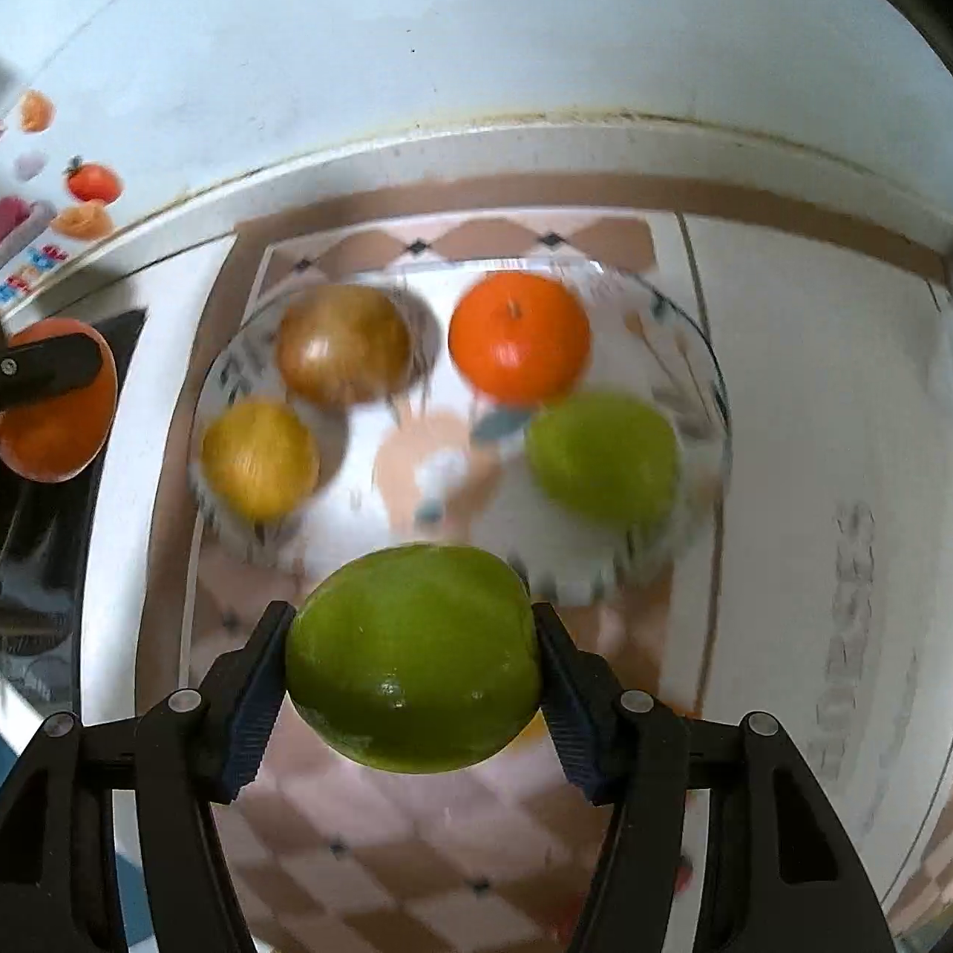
Judging by the image, how wide do you think the brown fruit seen at (344,345) is? Tell me briefly.
=> Just about 63 mm.
How far does the yellow fruit seen at (258,459) sit from the brown fruit seen at (344,345)? Tell me briefly.
=> 61 mm or so.
What's the distance to the green fruit seen at (414,658) from the camera position? Answer in a sentence.
=> It's roughly 87 mm from the lens.
Let me check the distance from the patterned plate seen at (706,375) to the green fruit seen at (414,658). Tell me briefly.
=> roughly 173 mm
